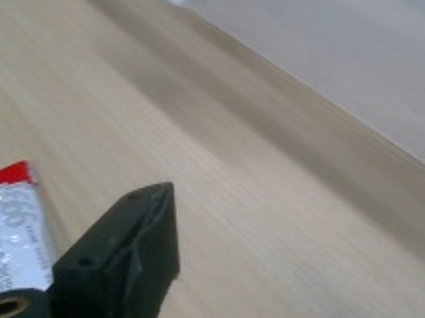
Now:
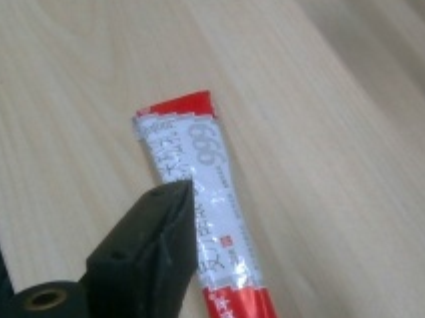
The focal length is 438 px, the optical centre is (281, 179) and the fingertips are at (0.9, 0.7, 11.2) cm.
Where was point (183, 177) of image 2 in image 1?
out of view
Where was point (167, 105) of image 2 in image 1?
out of view
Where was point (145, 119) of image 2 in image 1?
out of view
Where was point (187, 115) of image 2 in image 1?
out of view
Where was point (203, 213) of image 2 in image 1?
[7, 271]
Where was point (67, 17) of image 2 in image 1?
out of view
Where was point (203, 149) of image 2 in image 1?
[13, 212]
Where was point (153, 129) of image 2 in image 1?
out of view
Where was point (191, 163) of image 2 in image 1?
out of view
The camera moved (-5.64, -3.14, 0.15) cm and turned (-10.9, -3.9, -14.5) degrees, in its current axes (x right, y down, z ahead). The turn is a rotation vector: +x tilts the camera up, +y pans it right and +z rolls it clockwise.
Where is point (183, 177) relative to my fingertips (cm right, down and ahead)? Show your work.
In image 1: out of view, so can't triangulate
Depth by eye ≈ 15.5 cm
Right of the camera = (x − centre x) × depth / focal length = (183 − 281) × 15.5 / 438 = -3.5 cm
Down from the camera = (y − centre y) × depth / focal length = (177 − 179) × 15.5 / 438 = -0.1 cm
Offset = (right, down, depth) − fingertips = (-3.5, -0.1, 15.5) − (0.9, 0.7, 11.2) = (-4.4, -0.8, 4.3) cm
Would closing now pinch that exact spot? no
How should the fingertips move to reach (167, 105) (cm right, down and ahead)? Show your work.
In image 1: out of view, so can't triangulate
Depth by eye ≈ 17.5 cm
Right of the camera = (x − centre x) × depth / focal length = (167 − 281) × 17.5 / 438 = -4.6 cm
Down from the camera = (y − centre y) × depth / focal length = (105 − 179) × 17.5 / 438 = -3.0 cm
Offset = (right, down, depth) − fingertips = (-4.6, -3.0, 17.5) − (0.9, 0.7, 11.2) = (-5.5, -3.7, 6.3) cm
Would closing now pinch that exact spot? no
